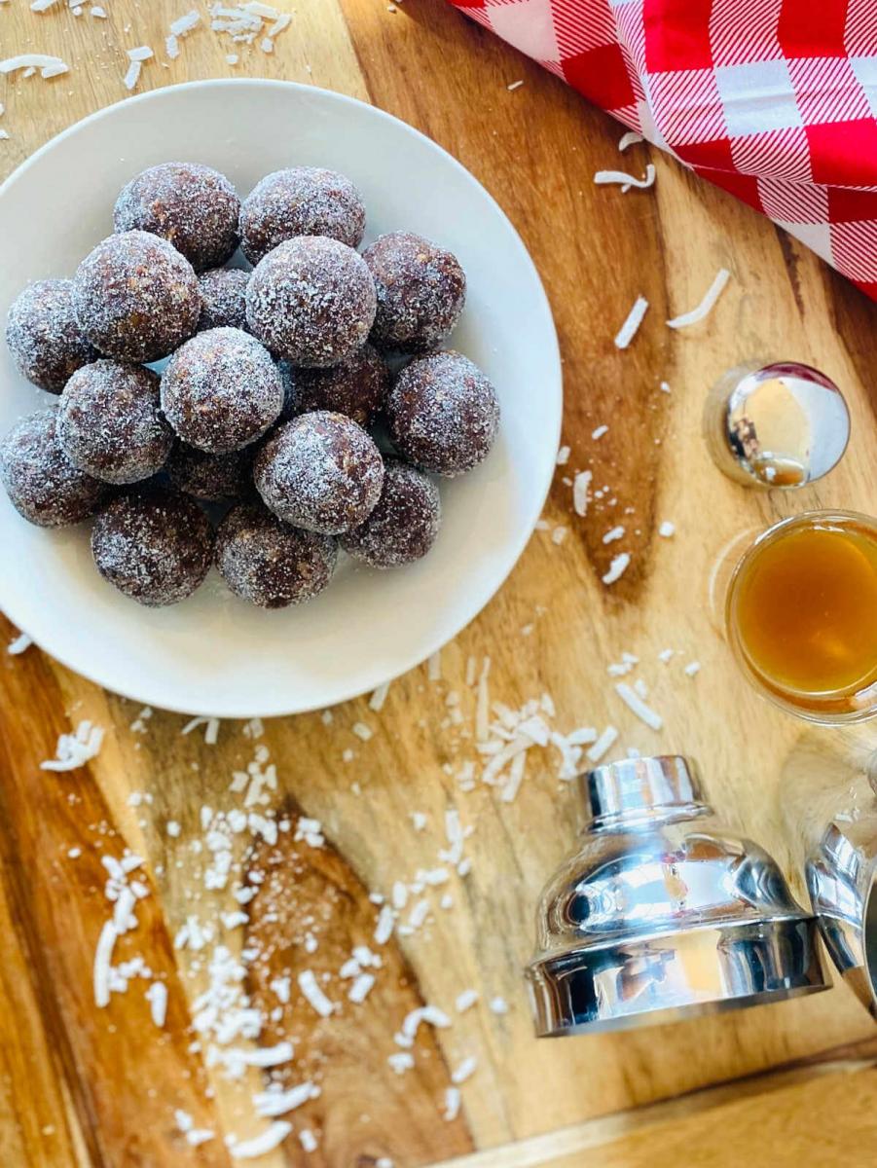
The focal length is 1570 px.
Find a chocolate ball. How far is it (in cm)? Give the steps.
Position in the image: (135, 297)
Endpoints: (109, 238), (164, 356)
Span in pixels = √((164 − 109)² + (356 − 238)²) = 130 px
True span ≈ 3.4 cm
Distance = focal length × true span ÷ span in pixels = 1570 × 3.4 ÷ 130 = 41.1 cm
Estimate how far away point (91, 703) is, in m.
0.49
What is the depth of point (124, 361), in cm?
41.8
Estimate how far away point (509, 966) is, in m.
0.49
